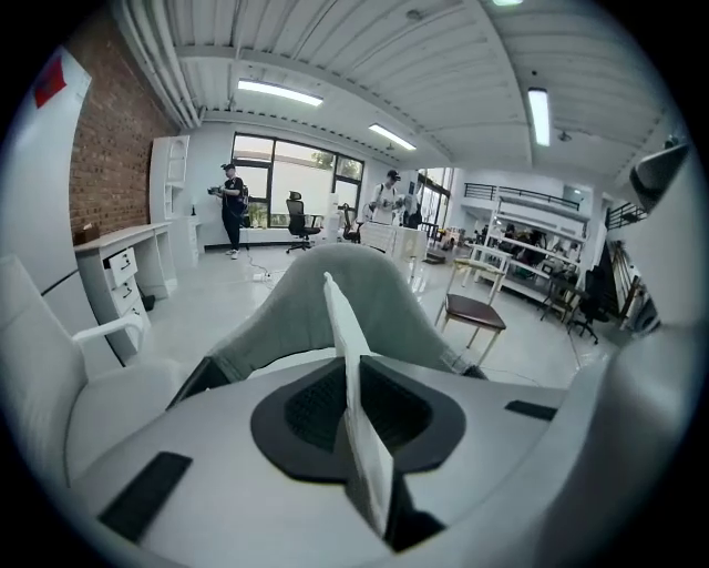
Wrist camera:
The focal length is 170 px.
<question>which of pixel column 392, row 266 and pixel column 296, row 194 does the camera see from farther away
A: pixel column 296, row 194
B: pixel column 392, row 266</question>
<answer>A</answer>
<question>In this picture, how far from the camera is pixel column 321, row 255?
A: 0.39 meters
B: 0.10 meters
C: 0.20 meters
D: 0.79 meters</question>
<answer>A</answer>
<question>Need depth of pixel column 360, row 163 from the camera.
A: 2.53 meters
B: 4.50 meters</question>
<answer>B</answer>
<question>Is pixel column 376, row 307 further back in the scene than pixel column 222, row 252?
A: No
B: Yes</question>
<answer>A</answer>
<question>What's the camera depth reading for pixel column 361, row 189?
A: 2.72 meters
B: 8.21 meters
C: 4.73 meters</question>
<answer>C</answer>
